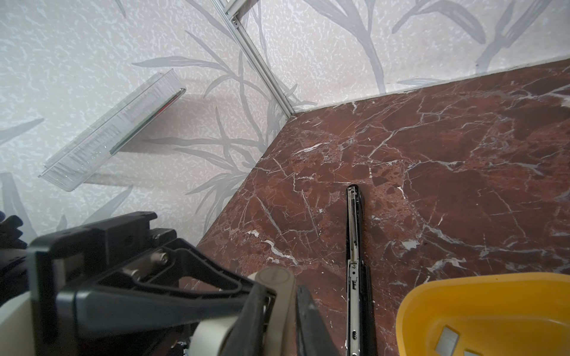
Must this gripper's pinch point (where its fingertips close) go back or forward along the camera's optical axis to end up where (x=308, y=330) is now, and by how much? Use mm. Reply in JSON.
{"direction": "back", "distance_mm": 29}

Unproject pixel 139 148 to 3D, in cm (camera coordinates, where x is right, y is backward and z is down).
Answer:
(-40.4, -58.7, -8.6)

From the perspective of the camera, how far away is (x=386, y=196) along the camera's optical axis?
363 mm

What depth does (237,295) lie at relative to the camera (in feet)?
0.341

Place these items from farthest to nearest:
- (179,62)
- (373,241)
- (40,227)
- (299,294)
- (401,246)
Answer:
1. (179,62)
2. (40,227)
3. (373,241)
4. (401,246)
5. (299,294)

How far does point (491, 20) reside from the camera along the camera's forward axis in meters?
0.369

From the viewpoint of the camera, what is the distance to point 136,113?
19.05 inches

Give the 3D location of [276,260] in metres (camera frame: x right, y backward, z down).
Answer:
(-0.002, -0.422, 0.159)

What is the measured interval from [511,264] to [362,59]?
1.700ft

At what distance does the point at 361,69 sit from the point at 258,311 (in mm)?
654

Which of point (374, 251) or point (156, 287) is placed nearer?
point (156, 287)

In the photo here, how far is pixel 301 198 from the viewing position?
0.491 metres

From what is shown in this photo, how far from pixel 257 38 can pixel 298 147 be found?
396mm

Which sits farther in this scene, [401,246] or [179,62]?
[179,62]

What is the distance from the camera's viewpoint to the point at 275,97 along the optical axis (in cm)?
83.7

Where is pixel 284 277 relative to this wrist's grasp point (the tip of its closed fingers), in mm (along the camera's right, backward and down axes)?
(5, -20, 2)

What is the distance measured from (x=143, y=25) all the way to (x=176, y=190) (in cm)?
45.3

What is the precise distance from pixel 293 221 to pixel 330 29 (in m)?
0.491

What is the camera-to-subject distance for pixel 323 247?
1.233 ft

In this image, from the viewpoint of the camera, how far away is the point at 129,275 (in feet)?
0.318

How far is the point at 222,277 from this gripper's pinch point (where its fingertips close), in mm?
39

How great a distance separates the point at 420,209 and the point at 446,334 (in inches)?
6.16

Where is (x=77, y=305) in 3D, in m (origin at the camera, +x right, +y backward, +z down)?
(-0.085, -0.085, 0.050)

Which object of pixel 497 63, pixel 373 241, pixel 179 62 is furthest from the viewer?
pixel 179 62

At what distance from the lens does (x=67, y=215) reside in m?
0.513

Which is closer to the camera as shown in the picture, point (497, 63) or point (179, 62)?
point (497, 63)

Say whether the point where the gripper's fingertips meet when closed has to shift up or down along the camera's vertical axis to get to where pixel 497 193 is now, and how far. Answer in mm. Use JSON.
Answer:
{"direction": "up", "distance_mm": 33}
